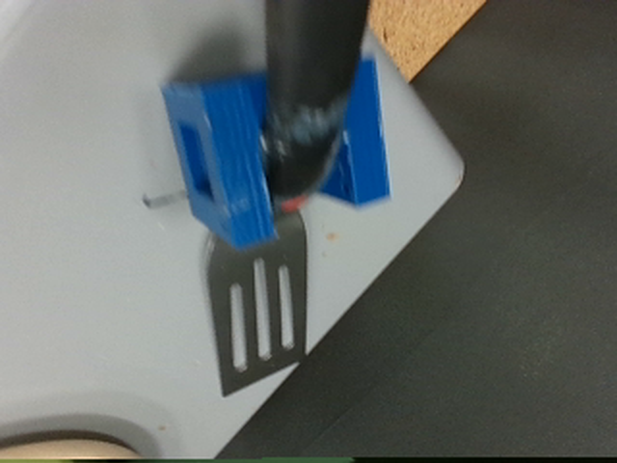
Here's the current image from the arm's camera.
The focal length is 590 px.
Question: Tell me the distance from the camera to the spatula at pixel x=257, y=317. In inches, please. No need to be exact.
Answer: 10

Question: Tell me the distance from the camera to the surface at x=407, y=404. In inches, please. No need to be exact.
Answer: 16

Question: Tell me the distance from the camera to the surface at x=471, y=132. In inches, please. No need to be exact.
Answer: 19

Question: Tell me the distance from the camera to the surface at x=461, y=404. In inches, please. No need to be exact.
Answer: 15

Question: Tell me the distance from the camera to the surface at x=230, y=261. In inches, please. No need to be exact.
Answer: 9

